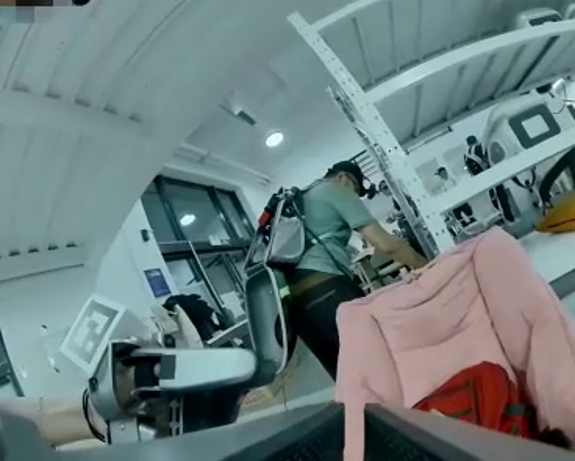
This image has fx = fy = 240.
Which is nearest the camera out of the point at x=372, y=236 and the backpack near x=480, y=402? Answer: the backpack near x=480, y=402
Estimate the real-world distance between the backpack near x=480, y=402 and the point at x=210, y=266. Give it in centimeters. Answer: approx. 517 centimeters
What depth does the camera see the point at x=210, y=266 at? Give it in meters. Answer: approx. 5.03 meters
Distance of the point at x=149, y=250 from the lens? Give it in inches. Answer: approx. 146 inches
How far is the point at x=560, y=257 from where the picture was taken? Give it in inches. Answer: approx. 19 inches
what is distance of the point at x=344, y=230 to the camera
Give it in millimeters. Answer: approx. 1063 millimeters
